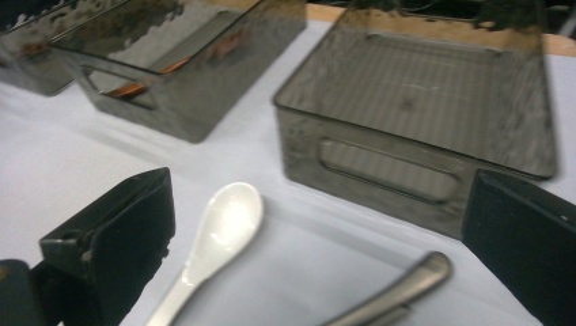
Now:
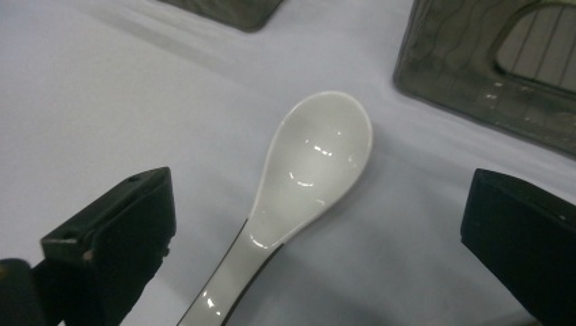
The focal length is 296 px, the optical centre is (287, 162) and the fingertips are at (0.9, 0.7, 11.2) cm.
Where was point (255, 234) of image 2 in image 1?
[186, 276]
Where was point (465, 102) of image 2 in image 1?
[323, 183]
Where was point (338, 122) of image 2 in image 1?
[241, 201]
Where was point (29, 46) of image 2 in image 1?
[31, 158]
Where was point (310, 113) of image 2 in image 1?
[225, 197]
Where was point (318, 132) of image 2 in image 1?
[229, 208]
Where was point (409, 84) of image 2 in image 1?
[291, 173]
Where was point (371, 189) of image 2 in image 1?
[264, 241]
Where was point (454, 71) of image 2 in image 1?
[310, 165]
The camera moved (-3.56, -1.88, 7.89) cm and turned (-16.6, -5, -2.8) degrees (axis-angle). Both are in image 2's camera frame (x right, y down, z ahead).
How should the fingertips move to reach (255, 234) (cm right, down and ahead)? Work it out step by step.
Same point in image 1: (186, 276)
Lens distortion: small
With the camera's turn undone = (186, 276) rotated by (16.6, 5, 2.8) degrees = (216, 180)
Shift in y = 180 - 234 = -54 px
Pixels from centre = 180 - 162 = 18 px
Depth = (focal length · move down - pixels from centre · move ahead) / shift = (296 · (-1.88) - 18 · 7.89) / (-54) = (-556.48 - 142.02) / (-54) = -698.5 / (-54) = 12.9 cm
Right of the camera = (x - centre x) · depth / focal length = (255 - 287) · 12.9 / 296 = -1.4 cm
Down from the camera = (y - centre y) · depth / focal length = (234 - 162) · 12.9 / 296 = 3.1 cm
From the fingertips = (right, down, depth) - fingertips = (-1.4, 3.1, 12.9) - (0.9, 0.7, 11.2) = (-2.3, 2.4, 1.7) cm
Would the fingertips close on that exact spot? no
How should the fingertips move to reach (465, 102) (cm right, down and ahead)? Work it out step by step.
Same point in image 1: (323, 183)
Lens distortion: small
With the camera's turn undone = (323, 183) rotated by (16.6, 5, 2.8) degrees = (352, 98)
Shift in x = 352 - 465 = -113 px
Pixels from centre = 352 - 287 = 65 px
Depth = (focal length · move right - pixels from centre · move ahead) / shift = (296 · (-3.56) - 65 · 7.89) / (-113) = (-1053.76 - 512.85) / (-113) = -1566.61 / (-113) = 13.9 cm
Right of the camera = (x - centre x) · depth / focal length = (465 - 287) · 13.9 / 296 = 8.4 cm
Down from the camera = (y - centre y) · depth / focal length = (102 - 162) · 13.9 / 296 = -2.8 cm
From the fingertips = (right, down, depth) - fingertips = (8.4, -2.8, 13.9) - (0.9, 0.7, 11.2) = (7.5, -3.5, 2.7) cm
Would the fingertips close on that exact spot? no
